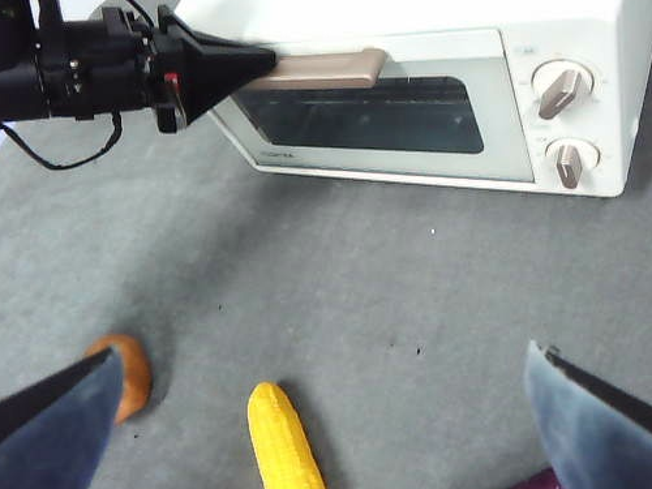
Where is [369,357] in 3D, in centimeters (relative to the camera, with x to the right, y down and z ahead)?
(3.7, 9.7, 50.0)

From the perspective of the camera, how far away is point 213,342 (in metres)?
0.579

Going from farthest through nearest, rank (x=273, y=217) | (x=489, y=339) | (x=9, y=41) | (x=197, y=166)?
(x=197, y=166), (x=273, y=217), (x=489, y=339), (x=9, y=41)

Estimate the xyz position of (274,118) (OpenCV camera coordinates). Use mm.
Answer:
(-47, -116, 540)

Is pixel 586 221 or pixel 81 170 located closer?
pixel 586 221

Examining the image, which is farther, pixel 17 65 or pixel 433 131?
pixel 433 131

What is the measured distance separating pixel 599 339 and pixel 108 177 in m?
0.630

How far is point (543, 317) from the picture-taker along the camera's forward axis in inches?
18.03

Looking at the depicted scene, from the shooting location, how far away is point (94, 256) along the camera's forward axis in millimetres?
719

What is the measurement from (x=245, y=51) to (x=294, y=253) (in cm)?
22.5

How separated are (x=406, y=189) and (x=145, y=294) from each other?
0.308 metres

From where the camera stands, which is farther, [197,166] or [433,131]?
[197,166]

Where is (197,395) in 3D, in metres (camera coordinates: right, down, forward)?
(-0.120, 0.142, 0.553)

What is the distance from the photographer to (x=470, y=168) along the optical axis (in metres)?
0.497

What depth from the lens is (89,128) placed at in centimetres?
87.7

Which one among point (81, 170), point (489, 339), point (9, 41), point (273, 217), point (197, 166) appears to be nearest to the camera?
point (9, 41)

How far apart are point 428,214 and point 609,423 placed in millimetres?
458

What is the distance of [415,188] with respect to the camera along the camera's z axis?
1.886 ft

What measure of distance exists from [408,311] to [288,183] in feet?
0.725

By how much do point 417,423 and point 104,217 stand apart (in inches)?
19.37

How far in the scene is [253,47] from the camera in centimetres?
43.9

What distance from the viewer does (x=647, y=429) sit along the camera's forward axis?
9.3cm

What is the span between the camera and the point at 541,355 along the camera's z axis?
126 millimetres
